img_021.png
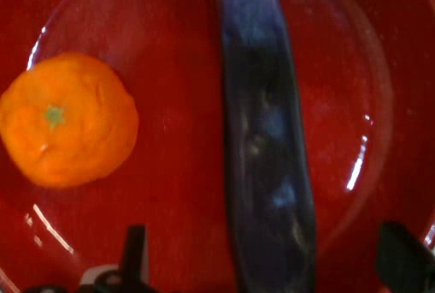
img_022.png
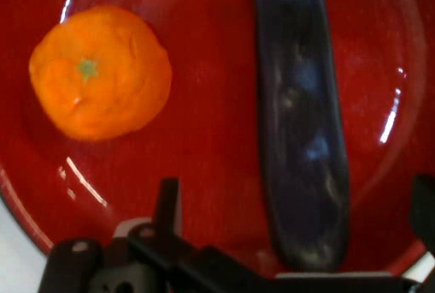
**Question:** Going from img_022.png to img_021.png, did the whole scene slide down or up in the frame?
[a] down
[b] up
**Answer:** a

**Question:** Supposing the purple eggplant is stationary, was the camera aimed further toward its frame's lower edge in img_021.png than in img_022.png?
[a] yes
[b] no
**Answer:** b

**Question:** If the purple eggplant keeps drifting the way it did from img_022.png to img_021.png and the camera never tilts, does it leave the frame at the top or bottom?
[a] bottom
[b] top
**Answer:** a

